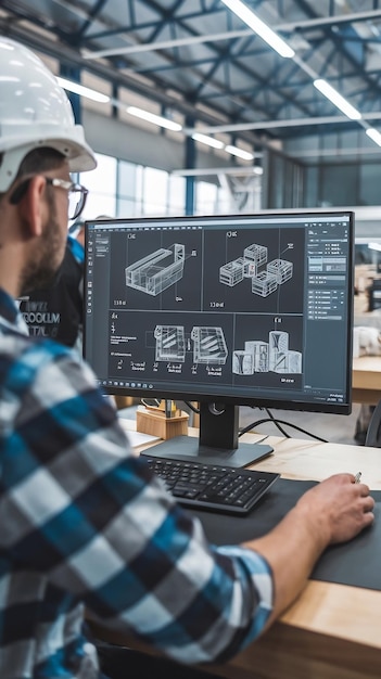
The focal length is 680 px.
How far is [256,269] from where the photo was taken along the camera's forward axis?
4.38ft

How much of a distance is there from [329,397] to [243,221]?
0.38 meters

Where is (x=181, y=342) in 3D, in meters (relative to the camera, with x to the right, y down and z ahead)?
(-0.02, 0.01, 1.40)

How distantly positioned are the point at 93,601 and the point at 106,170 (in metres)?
12.3

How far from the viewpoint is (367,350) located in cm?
415

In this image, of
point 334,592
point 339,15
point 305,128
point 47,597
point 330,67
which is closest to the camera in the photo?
point 47,597

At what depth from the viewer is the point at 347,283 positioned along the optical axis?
1267mm

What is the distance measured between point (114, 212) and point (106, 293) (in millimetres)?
11142

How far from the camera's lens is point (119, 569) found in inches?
23.5

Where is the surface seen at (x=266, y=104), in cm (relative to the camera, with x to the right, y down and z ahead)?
(154, -477, 1388)

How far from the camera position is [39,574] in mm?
633

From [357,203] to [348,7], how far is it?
5.94m

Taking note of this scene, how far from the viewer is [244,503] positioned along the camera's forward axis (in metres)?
1.06

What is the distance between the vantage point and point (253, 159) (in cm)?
1648

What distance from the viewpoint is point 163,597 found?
0.61 metres

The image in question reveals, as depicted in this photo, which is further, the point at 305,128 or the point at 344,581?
the point at 305,128

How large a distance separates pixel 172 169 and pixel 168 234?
13796 millimetres

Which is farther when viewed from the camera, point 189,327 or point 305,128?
point 305,128

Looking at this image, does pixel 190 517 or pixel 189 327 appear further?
pixel 189 327

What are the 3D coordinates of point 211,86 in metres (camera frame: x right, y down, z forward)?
(0.39, -4.77, 12.88)

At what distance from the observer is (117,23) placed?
10156mm

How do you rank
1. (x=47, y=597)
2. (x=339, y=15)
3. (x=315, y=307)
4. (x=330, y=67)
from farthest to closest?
(x=330, y=67) > (x=339, y=15) > (x=315, y=307) > (x=47, y=597)

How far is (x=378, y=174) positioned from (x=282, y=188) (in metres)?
2.00
